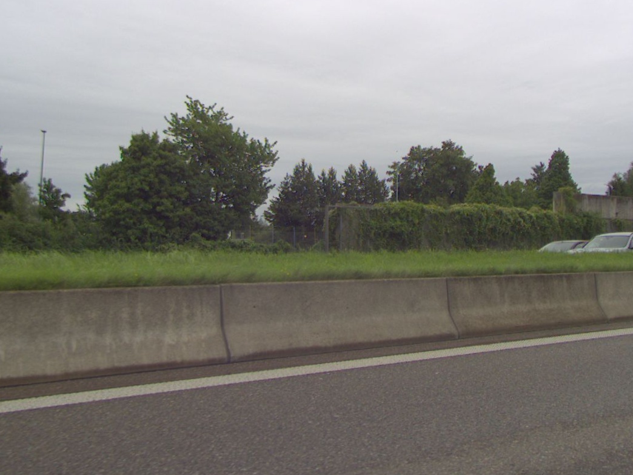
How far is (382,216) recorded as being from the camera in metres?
45.4

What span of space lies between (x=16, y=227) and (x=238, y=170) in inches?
581

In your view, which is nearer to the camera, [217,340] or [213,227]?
[217,340]

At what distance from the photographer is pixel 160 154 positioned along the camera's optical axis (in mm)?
38100

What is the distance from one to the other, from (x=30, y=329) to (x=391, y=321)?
4.44 meters

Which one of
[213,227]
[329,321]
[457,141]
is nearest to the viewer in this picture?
[329,321]

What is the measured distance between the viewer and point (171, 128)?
43.6m

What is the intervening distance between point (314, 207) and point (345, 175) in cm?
753

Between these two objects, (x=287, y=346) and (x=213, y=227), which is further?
(x=213, y=227)

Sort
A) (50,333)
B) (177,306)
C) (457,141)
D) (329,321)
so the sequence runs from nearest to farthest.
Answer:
(50,333), (177,306), (329,321), (457,141)

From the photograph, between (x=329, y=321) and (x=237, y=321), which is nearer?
(x=237, y=321)

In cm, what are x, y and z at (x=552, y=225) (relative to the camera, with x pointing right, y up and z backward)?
(2156, 104, -5636)

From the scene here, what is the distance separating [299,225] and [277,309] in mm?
55198

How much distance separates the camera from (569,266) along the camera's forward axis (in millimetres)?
10552

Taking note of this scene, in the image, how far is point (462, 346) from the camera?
7.55m

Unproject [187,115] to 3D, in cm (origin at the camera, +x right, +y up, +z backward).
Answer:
(-910, 821, -4124)

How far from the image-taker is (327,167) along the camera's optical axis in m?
65.9

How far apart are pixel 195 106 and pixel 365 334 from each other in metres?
37.8

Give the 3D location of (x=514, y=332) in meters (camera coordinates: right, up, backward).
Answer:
(2.85, -1.31, -8.85)

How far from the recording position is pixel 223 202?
42915mm

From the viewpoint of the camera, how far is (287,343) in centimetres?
691

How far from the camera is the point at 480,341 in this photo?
7.92m

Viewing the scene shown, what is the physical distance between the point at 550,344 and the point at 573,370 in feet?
4.79
